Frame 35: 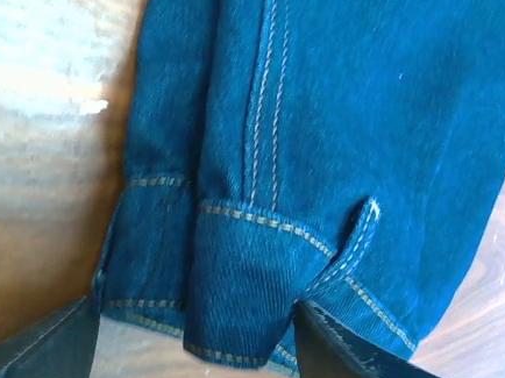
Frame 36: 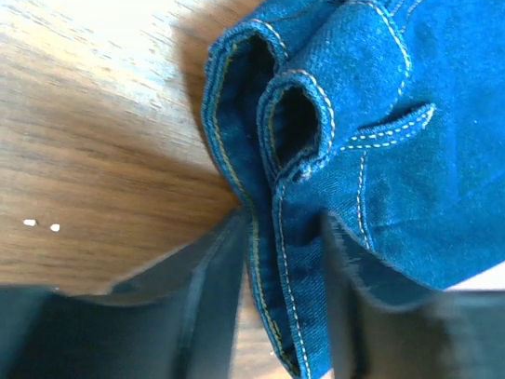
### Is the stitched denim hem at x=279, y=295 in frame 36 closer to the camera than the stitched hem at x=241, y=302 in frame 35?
No.

